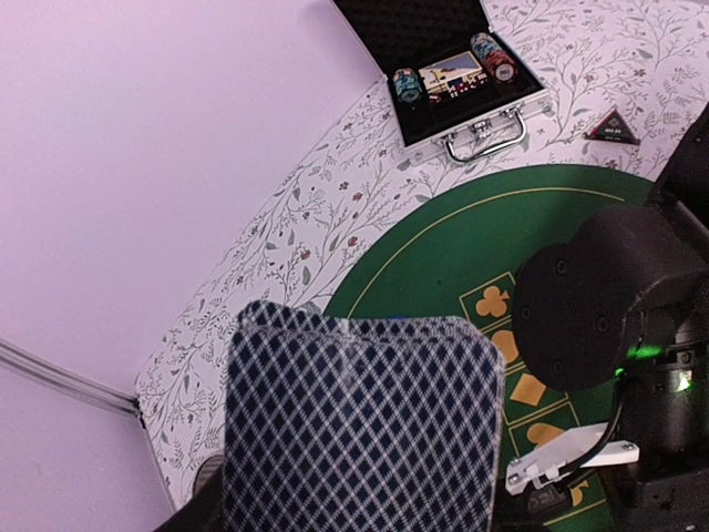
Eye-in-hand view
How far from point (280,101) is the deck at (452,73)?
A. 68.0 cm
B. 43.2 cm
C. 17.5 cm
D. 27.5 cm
D. 27.5 cm

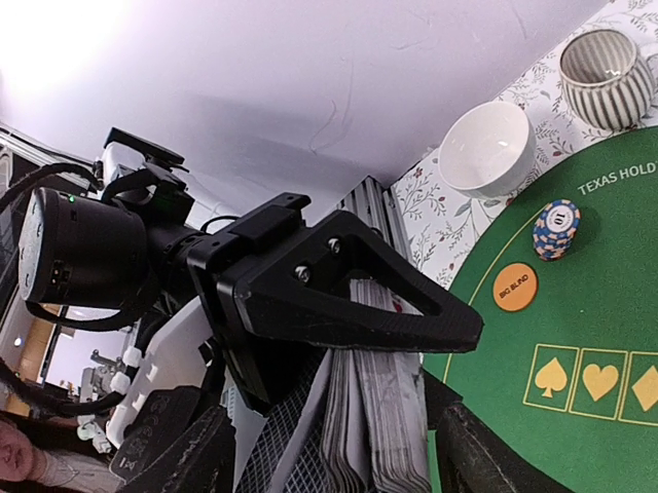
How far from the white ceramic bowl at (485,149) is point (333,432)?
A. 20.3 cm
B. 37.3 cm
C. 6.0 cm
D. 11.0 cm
B. 37.3 cm

